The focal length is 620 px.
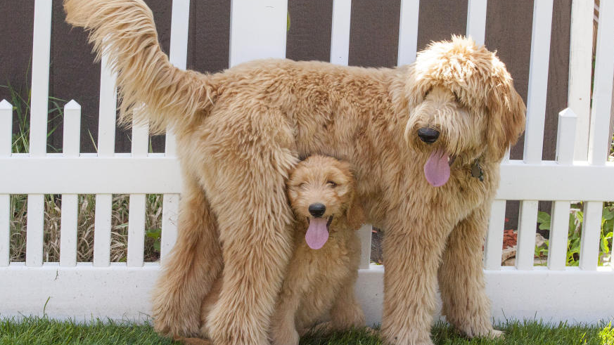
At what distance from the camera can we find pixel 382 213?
118 inches

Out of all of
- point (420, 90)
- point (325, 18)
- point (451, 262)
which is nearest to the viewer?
point (420, 90)

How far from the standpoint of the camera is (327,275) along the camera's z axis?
9.48 ft

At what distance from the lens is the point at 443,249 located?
3.02m

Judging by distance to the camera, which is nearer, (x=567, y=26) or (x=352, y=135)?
(x=352, y=135)

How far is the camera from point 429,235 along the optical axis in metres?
2.87

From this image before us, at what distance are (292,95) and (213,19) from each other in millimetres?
2439

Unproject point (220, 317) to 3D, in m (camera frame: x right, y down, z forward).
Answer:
(-0.39, 0.66, 2.81)

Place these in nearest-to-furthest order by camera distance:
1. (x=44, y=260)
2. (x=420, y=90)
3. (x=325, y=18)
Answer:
(x=420, y=90) < (x=44, y=260) < (x=325, y=18)

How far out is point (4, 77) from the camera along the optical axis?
5.00 metres

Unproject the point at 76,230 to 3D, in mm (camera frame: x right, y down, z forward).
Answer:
(-1304, 326, 3489)

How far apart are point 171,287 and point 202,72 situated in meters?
2.35

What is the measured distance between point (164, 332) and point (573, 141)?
256 cm

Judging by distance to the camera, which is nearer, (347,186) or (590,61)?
(347,186)

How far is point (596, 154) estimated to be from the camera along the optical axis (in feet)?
12.1

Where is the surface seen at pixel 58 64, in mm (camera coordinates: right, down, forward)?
(-2017, -880, 5018)

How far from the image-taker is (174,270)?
3072 millimetres

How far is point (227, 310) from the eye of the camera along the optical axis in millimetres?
2789

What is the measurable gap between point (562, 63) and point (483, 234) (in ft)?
9.38

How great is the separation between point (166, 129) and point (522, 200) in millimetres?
2126

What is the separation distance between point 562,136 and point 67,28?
382 cm

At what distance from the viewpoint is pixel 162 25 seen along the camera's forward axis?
5.01 meters

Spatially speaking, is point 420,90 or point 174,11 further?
point 174,11
